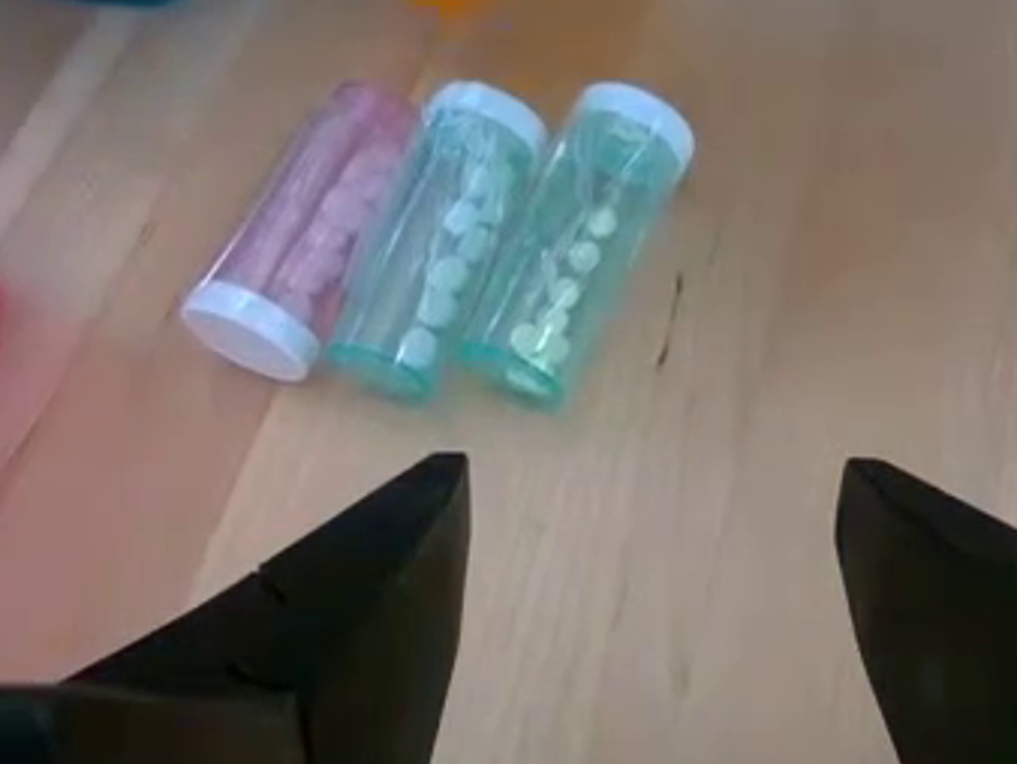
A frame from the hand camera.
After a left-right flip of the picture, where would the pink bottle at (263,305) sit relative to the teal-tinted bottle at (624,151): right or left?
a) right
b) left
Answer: a)
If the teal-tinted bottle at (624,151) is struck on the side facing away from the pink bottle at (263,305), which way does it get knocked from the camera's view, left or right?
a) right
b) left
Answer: b)
